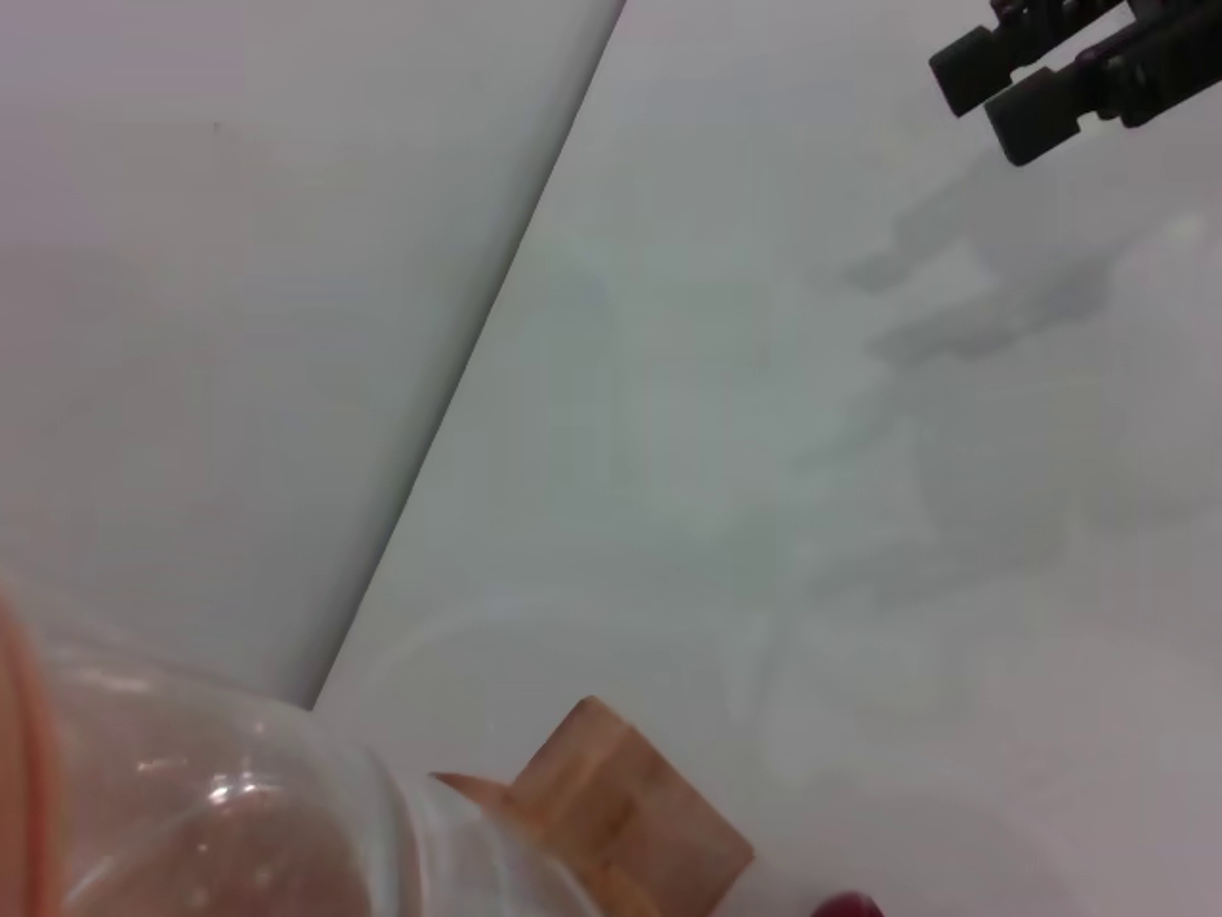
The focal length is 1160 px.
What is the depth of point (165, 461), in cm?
37.2
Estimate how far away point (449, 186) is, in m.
0.478
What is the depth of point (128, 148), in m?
0.345
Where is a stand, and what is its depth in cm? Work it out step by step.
Position in the image: (631, 812)
Endpoints: (561, 861), (653, 746)
Apparent size = sqrt((653 - 561)^2 + (861 - 746)^2) = 147 px
Real size: about 3.2 cm
Depth = focal length * real size / apparent size = 1160 * 3.2 / 147 = 25.3 cm
